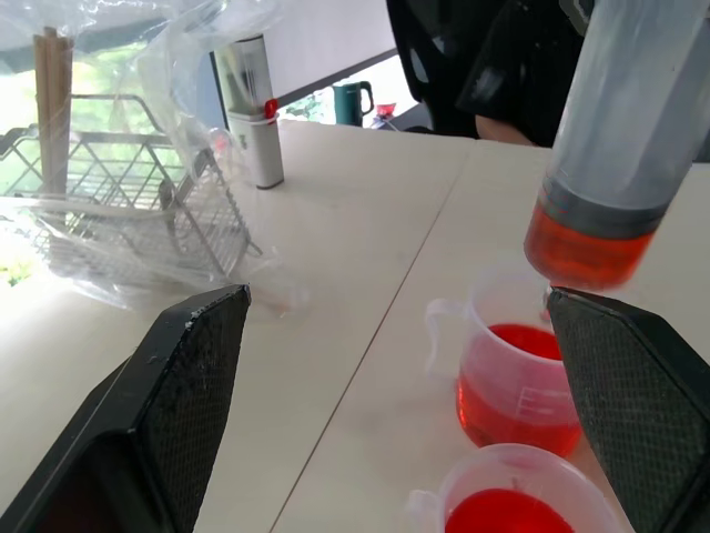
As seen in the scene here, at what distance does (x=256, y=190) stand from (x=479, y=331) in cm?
42.8

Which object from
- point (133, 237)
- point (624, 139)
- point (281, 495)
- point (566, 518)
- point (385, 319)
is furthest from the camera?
point (385, 319)

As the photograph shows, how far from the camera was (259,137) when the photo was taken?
1.835ft

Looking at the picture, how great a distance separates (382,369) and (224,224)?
184mm

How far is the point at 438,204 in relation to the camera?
21.80 inches

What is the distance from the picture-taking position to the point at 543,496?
0.712 feet

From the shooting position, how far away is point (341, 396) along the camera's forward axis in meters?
0.333

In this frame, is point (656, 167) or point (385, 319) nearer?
point (656, 167)

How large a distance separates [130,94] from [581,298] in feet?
1.122

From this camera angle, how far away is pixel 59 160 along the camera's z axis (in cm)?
32.3

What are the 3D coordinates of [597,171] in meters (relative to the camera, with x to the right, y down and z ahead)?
(0.082, -0.033, 0.148)

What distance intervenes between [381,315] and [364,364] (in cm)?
5.7

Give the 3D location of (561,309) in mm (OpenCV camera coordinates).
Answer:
(44, 9, 93)

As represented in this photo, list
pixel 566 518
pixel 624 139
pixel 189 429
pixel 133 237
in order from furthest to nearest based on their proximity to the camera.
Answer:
pixel 133 237 → pixel 566 518 → pixel 624 139 → pixel 189 429

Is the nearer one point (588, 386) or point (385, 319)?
point (588, 386)

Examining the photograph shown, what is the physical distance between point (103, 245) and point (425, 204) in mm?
363

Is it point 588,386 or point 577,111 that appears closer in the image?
point 588,386

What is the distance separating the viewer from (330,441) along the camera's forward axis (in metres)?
0.304

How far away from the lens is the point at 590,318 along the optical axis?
0.269ft

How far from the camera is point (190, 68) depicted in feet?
1.057

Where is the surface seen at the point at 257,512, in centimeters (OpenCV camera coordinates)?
(-6.0, 15.0, 26.8)

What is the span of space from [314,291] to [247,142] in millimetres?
252

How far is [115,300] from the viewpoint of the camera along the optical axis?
41.8 centimetres
